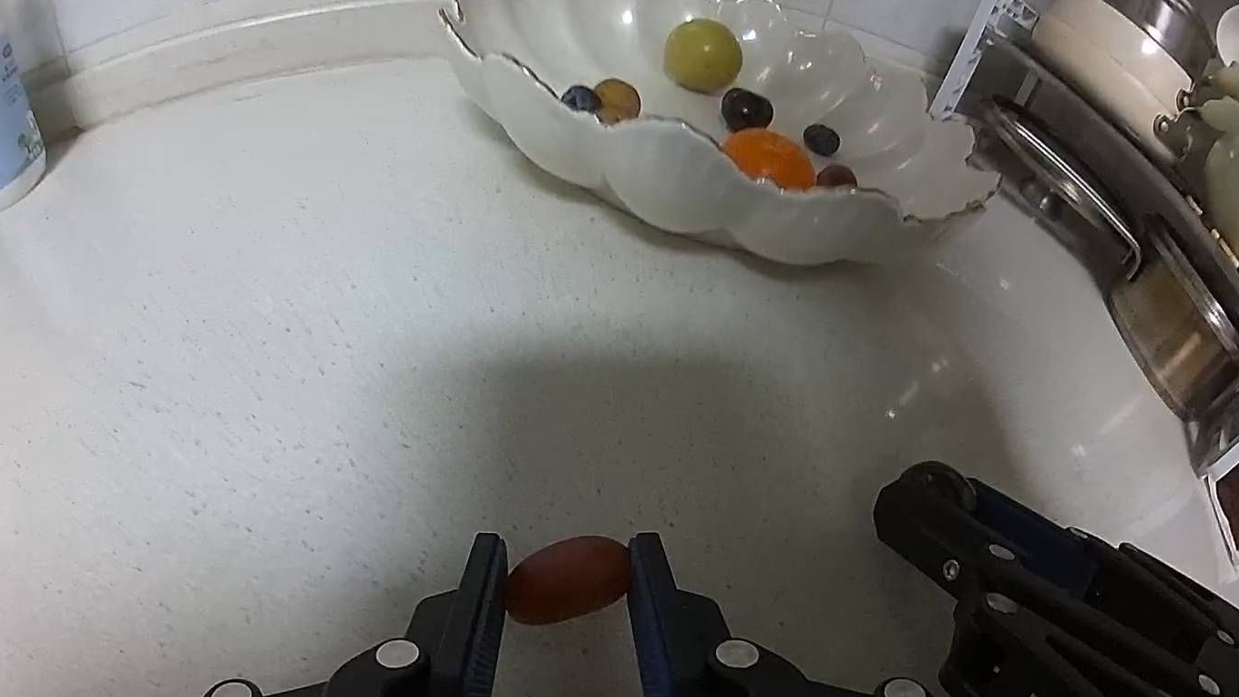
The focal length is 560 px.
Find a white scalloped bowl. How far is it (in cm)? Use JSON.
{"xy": [754, 217], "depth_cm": 17.2}
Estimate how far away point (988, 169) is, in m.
0.386
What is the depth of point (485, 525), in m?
0.147
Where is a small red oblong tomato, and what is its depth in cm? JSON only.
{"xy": [568, 579], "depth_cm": 11.6}
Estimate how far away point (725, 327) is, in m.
0.201
